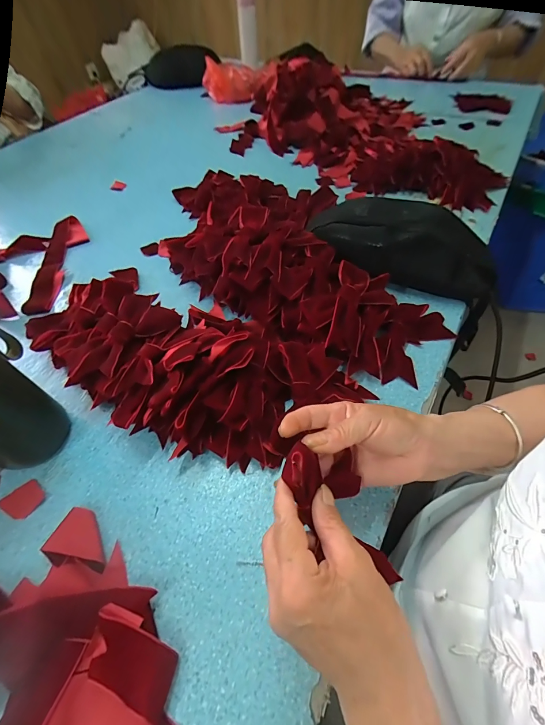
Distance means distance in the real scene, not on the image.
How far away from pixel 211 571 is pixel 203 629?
0.04 meters

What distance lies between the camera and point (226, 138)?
0.85 meters

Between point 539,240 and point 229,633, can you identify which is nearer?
point 229,633

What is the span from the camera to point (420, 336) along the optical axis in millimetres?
418

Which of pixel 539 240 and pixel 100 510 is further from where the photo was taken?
pixel 539 240

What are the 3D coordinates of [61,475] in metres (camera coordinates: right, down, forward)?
(-0.224, 0.120, 0.345)

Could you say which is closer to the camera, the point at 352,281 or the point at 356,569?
the point at 356,569

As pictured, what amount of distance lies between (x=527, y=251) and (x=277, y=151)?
865 mm

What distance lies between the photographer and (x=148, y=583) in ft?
0.93

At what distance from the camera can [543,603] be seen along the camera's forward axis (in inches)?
6.90

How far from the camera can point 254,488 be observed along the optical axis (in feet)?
1.07

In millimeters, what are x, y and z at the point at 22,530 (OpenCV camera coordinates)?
(-242, 162, 314)

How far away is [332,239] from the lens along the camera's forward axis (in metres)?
0.47

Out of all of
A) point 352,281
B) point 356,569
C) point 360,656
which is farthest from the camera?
point 352,281

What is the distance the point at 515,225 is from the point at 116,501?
128.4 cm

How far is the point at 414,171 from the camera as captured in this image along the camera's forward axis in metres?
0.61

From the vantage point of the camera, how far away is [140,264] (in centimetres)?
54.0

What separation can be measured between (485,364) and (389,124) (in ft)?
2.62

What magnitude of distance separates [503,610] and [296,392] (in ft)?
0.75

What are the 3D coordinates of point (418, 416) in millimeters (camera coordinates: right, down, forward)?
(127, 47, 283)

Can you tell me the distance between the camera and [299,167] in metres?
0.73

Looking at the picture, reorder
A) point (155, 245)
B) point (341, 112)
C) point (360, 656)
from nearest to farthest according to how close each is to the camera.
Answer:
1. point (360, 656)
2. point (155, 245)
3. point (341, 112)

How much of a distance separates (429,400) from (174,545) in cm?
30.8
